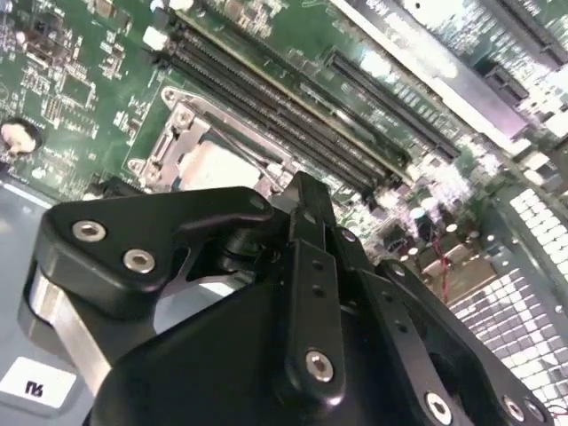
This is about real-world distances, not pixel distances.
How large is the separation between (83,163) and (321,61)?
165 mm

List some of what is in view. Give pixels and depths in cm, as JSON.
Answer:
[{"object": "pale cpu", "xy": [209, 164], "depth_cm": 21.2}]

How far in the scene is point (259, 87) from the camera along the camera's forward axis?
187 millimetres

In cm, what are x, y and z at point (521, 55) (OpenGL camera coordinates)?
(11.6, 7.5, -16.8)

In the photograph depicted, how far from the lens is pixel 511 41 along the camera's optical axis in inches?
6.49

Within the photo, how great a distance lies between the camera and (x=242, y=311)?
0.08 m

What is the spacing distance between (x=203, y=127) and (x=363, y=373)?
0.16 metres

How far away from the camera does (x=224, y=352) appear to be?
6.5 centimetres

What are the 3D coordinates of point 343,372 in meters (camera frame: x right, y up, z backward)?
(0.011, -0.029, -0.064)

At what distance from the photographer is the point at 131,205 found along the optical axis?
0.273ft

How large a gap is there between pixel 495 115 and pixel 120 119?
19.3cm

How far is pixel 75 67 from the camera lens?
0.19 m

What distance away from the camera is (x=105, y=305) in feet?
0.22

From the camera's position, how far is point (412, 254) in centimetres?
23.6

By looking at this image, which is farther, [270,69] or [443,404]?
[270,69]

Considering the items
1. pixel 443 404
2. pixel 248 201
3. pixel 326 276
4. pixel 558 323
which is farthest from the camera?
pixel 558 323

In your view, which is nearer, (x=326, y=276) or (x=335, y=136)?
(x=326, y=276)

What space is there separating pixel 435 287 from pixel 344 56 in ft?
0.53
